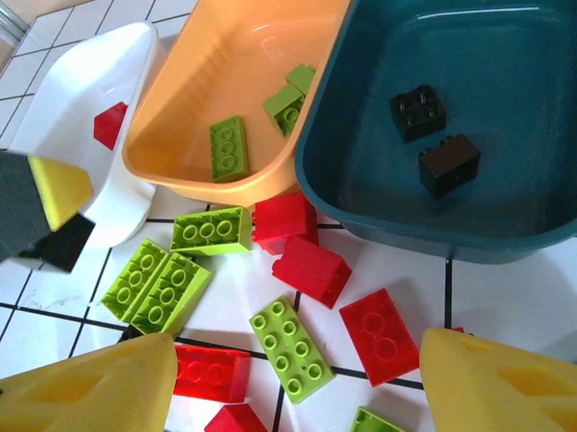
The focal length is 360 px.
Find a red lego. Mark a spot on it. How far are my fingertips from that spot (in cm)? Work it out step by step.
Where the fingertips would meet: pixel (296, 351), depth: about 9.3 cm
Red lego: pixel (110, 124), depth: about 36.5 cm
Forward = object depth - fingertip depth = 36.5 - 9.3 = 27.2 cm
Right of the fingertips: about -18.6 cm
Down from the fingertips: about -13.3 cm
Straight-line distance = sqrt(forward^2 + right^2 + down^2) = sqrt(27.2^2 + (-18.6)^2 + (-13.3)^2) = 35.5 cm
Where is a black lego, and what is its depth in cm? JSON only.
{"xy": [65, 245], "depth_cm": 19.0}
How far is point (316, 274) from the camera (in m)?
0.226
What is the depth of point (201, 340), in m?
0.270
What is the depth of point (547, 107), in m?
0.246
